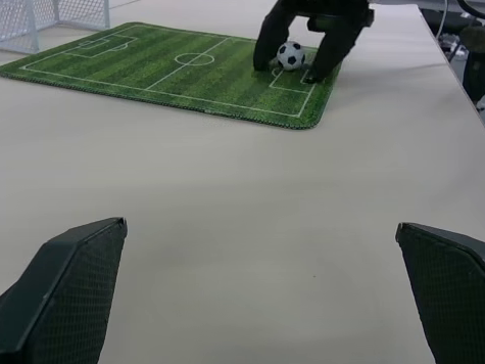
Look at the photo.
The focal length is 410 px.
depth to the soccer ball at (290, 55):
31.5 cm
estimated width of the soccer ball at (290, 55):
2.2 cm
